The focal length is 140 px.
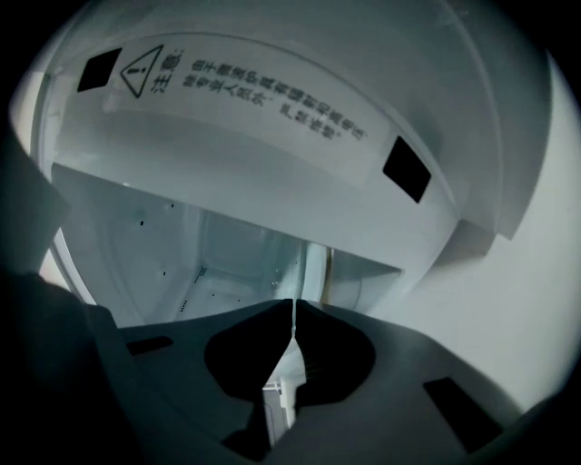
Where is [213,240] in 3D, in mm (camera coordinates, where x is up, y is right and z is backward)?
(-23, -173, -282)

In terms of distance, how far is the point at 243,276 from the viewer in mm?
338

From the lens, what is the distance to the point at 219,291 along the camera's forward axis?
11.49 inches

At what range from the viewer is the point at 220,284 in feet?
1.004

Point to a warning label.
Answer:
[244,85]

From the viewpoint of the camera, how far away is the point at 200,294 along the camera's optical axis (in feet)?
0.848

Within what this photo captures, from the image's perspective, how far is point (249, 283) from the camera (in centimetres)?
33.7

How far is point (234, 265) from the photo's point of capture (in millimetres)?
320

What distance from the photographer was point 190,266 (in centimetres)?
26.0

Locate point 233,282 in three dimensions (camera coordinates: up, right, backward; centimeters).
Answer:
(-13.5, -14.8, -32.4)

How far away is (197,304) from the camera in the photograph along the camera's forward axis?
23.8 centimetres
